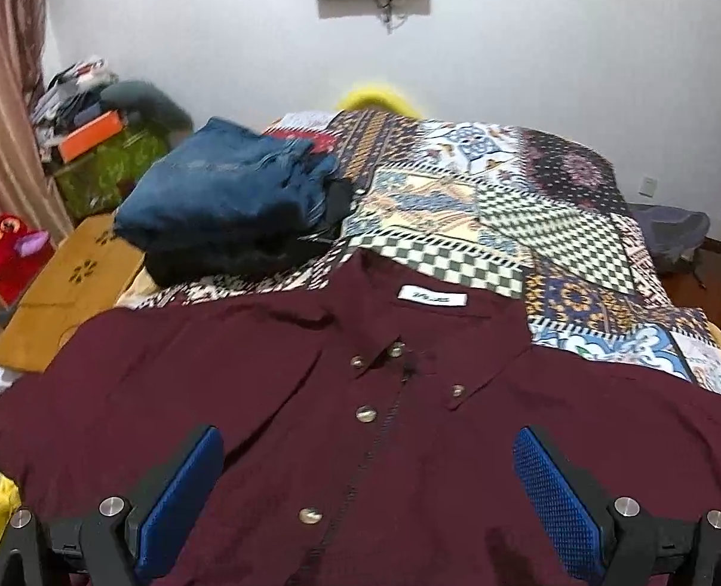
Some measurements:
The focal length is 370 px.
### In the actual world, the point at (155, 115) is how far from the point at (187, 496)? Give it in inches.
It comes to 68.0 inches.

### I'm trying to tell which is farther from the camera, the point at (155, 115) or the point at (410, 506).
The more distant is the point at (155, 115).

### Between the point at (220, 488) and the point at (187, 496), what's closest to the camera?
The point at (187, 496) is nearer the lens.

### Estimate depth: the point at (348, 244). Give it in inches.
Maybe 16.9 inches.

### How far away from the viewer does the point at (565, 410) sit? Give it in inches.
The depth is 9.7 inches.

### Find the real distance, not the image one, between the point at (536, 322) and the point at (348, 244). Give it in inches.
Looks like 9.1 inches.

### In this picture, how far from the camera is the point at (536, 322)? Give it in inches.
Its depth is about 14.4 inches.

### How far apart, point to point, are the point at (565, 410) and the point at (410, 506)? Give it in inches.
Around 5.7 inches, point to point.

